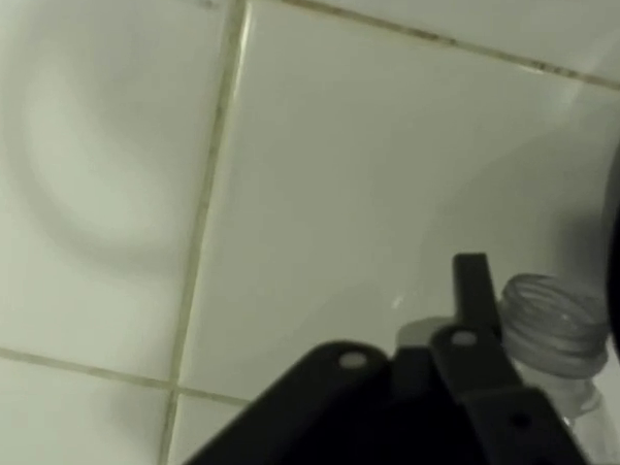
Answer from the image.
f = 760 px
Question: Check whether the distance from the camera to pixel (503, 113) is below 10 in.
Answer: yes

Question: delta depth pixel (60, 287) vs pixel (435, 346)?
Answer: 4 in

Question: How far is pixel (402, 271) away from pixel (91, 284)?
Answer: 3 in

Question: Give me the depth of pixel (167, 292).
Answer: 8 in

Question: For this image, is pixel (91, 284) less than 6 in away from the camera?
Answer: no

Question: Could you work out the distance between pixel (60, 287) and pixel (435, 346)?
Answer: 5 in

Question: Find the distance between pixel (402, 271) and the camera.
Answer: 8 in

